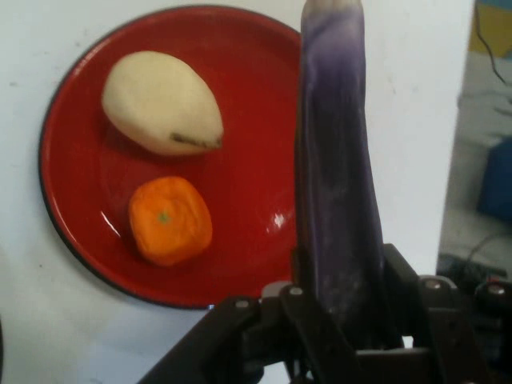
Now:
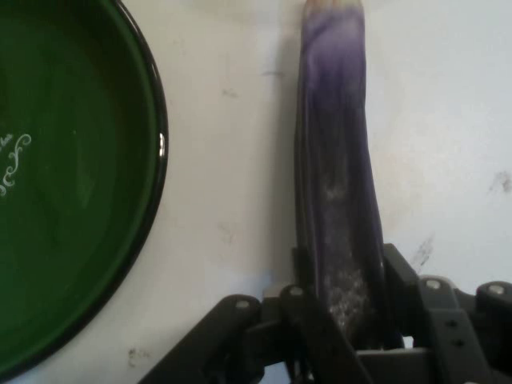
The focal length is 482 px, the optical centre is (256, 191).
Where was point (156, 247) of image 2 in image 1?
out of view
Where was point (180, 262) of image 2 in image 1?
out of view
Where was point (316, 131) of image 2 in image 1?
moved
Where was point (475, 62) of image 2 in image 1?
out of view
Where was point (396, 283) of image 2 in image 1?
on the gripper
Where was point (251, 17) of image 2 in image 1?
[101, 340]
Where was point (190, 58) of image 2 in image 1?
[45, 357]
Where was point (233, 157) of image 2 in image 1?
out of view
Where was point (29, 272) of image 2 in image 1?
out of view
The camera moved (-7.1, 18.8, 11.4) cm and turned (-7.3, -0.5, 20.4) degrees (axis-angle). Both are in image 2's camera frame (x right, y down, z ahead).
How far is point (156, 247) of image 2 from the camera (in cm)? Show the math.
In image 1: out of view, so can't triangulate
Depth by eye ≈ 23.7 cm
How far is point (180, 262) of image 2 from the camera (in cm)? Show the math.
In image 1: out of view, so can't triangulate
Depth by eye ≈ 23.6 cm
